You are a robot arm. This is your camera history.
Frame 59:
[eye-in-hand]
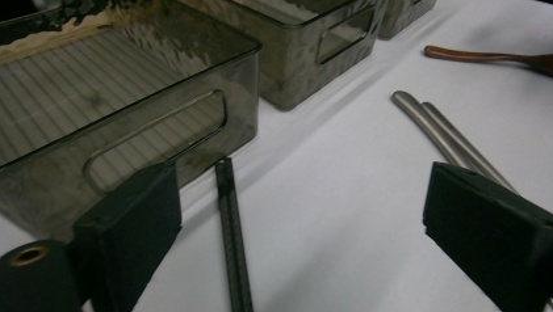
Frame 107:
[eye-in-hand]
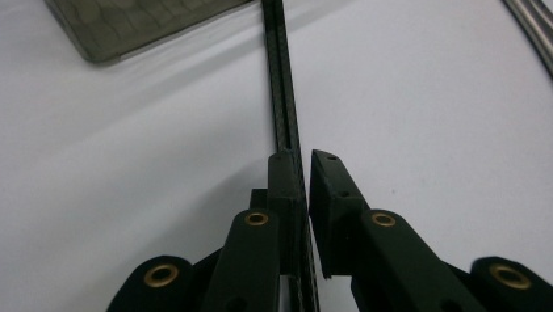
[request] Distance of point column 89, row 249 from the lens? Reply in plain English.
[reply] I'd say 10.9cm.
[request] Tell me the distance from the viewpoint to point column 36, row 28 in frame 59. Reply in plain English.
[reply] Maybe 28.8cm.
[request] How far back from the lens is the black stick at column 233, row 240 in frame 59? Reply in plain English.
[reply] Approximately 17.4cm.
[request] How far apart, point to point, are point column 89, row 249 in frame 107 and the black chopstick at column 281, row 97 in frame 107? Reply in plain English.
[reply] Somewhere around 10.7cm.
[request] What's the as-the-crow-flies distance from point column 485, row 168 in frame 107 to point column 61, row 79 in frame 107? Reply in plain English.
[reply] Roughly 21.5cm.
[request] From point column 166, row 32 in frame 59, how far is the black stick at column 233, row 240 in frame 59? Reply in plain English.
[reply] ~19.1cm
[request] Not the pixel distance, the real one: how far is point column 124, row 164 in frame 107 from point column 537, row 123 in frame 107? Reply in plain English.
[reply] Roughly 21.8cm.
